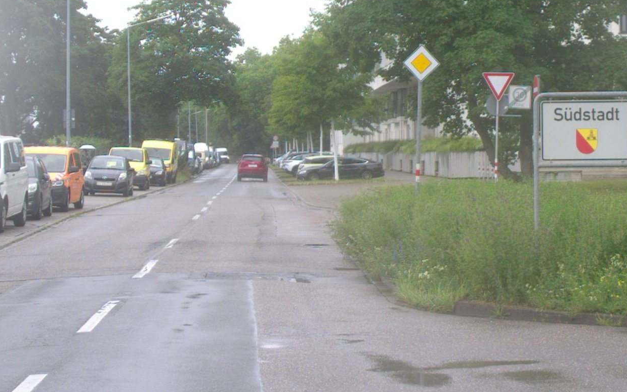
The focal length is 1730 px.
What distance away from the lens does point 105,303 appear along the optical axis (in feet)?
58.0

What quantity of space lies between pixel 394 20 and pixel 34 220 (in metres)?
19.2

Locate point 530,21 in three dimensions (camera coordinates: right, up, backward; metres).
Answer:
(6.78, 5.42, -54.14)

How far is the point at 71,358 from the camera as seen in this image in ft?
41.9

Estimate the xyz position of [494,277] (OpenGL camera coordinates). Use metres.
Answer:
(1.71, -0.77, -16.51)

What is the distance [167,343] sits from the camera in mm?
13687

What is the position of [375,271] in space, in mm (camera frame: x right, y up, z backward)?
(818, -985, -22766)

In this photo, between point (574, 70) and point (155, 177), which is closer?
point (574, 70)

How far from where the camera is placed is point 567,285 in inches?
635

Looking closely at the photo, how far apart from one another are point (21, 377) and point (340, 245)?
17.8m

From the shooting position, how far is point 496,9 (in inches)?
2147

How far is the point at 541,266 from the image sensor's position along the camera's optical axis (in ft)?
54.6

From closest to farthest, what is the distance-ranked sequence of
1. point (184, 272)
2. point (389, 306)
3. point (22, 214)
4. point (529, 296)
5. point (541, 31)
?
point (529, 296) → point (389, 306) → point (184, 272) → point (22, 214) → point (541, 31)

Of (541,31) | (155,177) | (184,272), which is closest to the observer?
(184,272)

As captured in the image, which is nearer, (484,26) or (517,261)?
(517,261)

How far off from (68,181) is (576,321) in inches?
1273

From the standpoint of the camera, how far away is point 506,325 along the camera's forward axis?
16.4m

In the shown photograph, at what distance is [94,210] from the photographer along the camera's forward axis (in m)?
46.1

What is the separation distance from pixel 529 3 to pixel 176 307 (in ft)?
133

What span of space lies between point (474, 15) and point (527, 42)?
2.18 metres

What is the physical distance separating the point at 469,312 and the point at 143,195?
45442 millimetres

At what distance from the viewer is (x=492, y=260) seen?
54.1 ft
